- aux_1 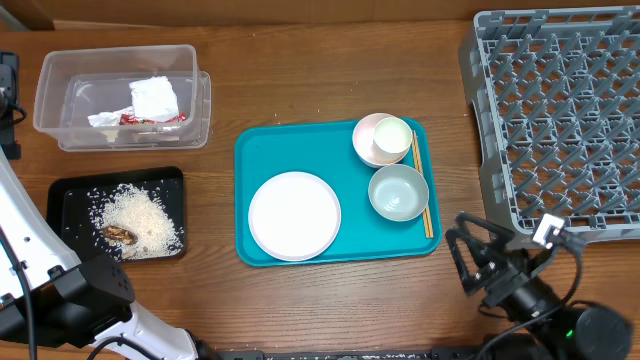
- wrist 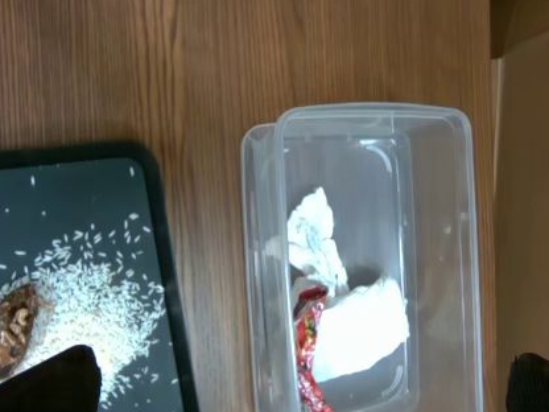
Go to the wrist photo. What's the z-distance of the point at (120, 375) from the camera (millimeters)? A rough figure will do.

373

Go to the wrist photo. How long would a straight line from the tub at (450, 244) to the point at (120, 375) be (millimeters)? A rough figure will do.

326

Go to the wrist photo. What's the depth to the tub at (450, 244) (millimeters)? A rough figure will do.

409

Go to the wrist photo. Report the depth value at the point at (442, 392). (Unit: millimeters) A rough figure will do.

427

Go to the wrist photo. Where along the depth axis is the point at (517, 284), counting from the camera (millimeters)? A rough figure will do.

505

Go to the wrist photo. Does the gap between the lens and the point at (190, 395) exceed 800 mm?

No.

